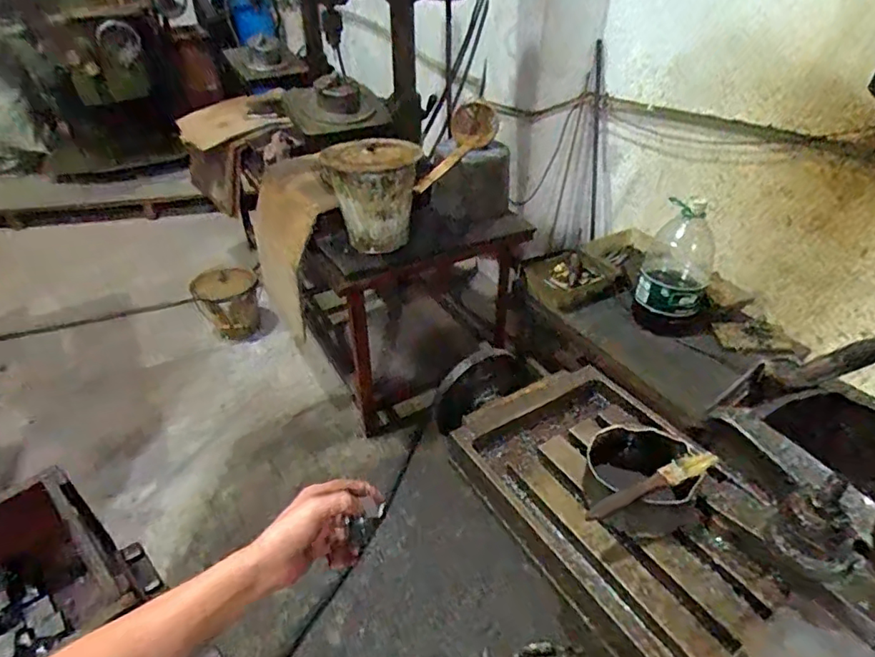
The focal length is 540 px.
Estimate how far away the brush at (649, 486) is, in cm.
50.9
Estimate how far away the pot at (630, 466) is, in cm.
56.6
